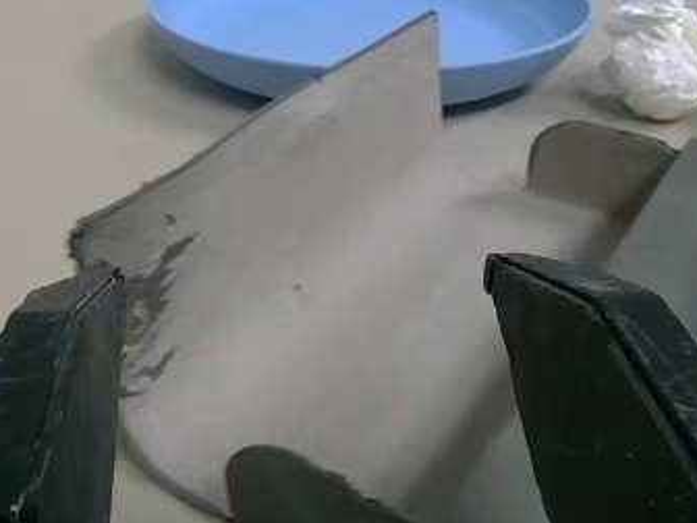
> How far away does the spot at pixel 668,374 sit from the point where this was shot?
8 centimetres
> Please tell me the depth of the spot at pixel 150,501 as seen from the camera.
15 centimetres
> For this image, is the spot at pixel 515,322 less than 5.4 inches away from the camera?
yes
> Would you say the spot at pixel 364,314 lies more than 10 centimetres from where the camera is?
yes
